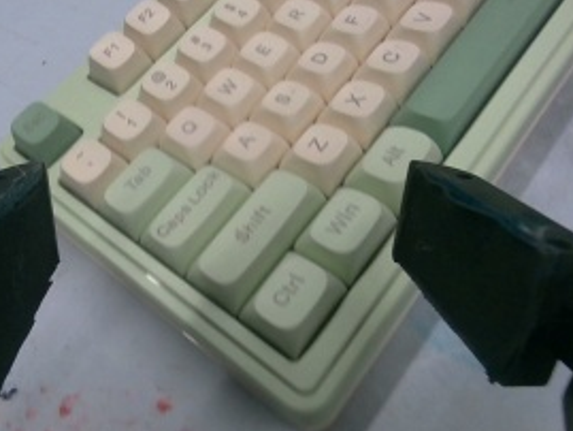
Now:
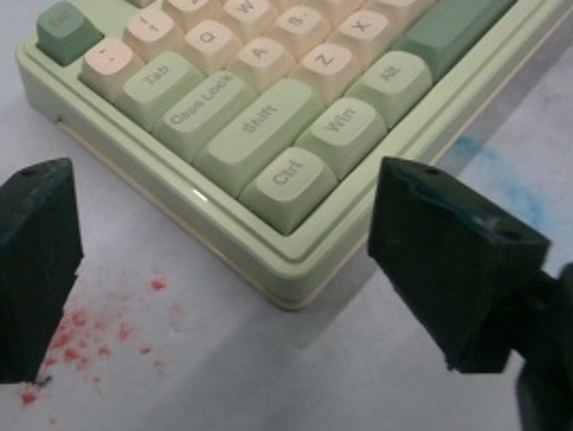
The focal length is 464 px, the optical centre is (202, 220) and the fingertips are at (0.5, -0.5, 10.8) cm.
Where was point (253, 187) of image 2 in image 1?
[252, 308]
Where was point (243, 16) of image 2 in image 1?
[226, 98]
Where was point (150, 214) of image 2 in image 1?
[149, 323]
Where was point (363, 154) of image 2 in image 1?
[372, 254]
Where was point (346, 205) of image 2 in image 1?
[358, 317]
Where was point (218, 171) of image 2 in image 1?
[213, 289]
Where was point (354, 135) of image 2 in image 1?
[359, 238]
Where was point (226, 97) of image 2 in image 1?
[215, 198]
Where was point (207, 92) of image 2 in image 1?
[194, 194]
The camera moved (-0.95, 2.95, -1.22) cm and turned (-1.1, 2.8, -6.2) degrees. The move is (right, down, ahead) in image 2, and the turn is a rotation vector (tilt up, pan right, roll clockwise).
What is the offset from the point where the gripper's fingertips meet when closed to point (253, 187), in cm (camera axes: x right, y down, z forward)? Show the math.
Match in image 1: (252, 308)
Lens distortion: small
With the camera's turn undone = (252, 308) rotated by (1.1, -2.8, 6.2) degrees = (220, 302)
Parallax in y = 302 - 187 = 115 px
Pixels from centre = 302 - 220 = 82 px
Depth = (focal length * move down - pixels from centre * move ahead) / parallax = (464 * 2.95 - 82 * (-1.22)) / 115 = (1368.8 - (-100.04)) / 115 = 1468.84 / 115 = 12.8 cm
Right of the camera = (x - centre x) * depth / focal length = (253 - 202) * 12.8 / 464 = 1.4 cm
Down from the camera = (y - centre y) * depth / focal length = (187 - 220) * 12.8 / 464 = -0.9 cm
From the fingertips = (right, down, depth) - fingertips = (1.4, -0.9, 12.8) - (0.5, -0.5, 10.8) = (0.9, -0.4, 2.0) cm
Between the fingers? no
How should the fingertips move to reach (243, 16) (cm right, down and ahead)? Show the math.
Match in image 1: (226, 98)
Lens distortion: small
With the camera's turn undone = (226, 98) rotated by (1.1, -2.8, 6.2) degrees = (217, 91)
Parallax in y = 91 - 16 = 75 px
Pixels from centre = 91 - 220 = -129 px
Depth = (focal length * move down - pixels from centre * move ahead) / parallax = (464 * 2.95 - (-129) * (-1.22)) / 75 = (1368.8 - 157.38) / 75 = 1211.42 / 75 = 16.2 cm
Right of the camera = (x - centre x) * depth / focal length = (243 - 202) * 16.2 / 464 = 1.4 cm
Down from the camera = (y - centre y) * depth / focal length = (16 - 220) * 16.2 / 464 = -7.1 cm
From the fingertips = (right, down, depth) - fingertips = (1.4, -7.1, 16.2) - (0.5, -0.5, 10.8) = (0.9, -6.6, 5.4) cm
Between the fingers? no
